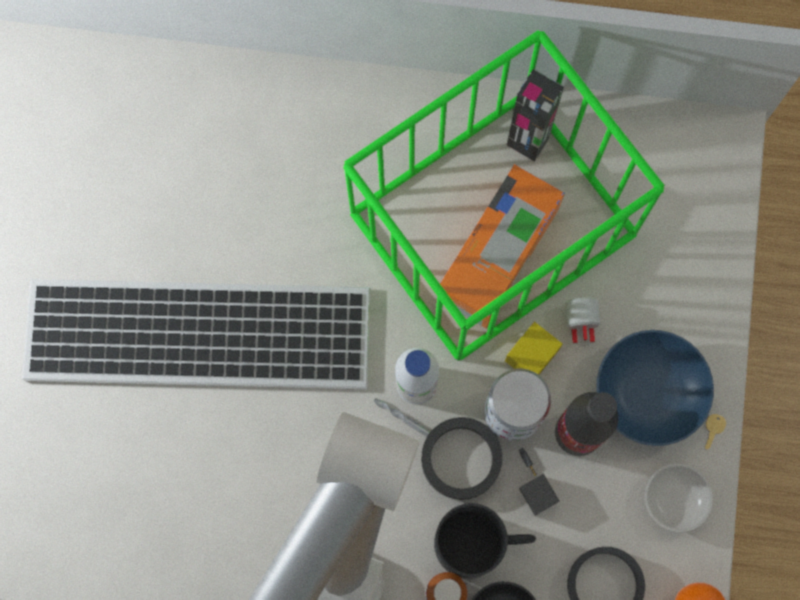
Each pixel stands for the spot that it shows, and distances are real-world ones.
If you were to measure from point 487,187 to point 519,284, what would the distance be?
10.92 inches

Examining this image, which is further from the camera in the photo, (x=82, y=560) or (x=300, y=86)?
(x=300, y=86)

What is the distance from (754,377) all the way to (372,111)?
114.6cm

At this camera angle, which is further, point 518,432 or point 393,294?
point 393,294

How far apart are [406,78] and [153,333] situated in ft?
1.55

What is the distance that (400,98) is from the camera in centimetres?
187.9

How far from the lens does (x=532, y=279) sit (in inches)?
63.31

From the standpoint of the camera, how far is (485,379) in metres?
1.80

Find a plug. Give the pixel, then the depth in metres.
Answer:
[582, 317], 1.774 metres

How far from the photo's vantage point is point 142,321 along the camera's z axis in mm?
1799

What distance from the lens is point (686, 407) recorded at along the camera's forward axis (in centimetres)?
177.8

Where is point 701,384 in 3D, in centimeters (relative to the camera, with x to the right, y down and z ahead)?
(37.5, 10.5, 177.1)

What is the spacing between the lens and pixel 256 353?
5.880ft

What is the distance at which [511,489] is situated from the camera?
5.800 feet

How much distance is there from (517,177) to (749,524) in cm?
113.7

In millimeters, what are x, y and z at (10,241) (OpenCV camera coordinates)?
(-503, -76, 1840)

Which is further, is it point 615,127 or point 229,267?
point 229,267

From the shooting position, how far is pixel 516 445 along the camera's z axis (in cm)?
177.9
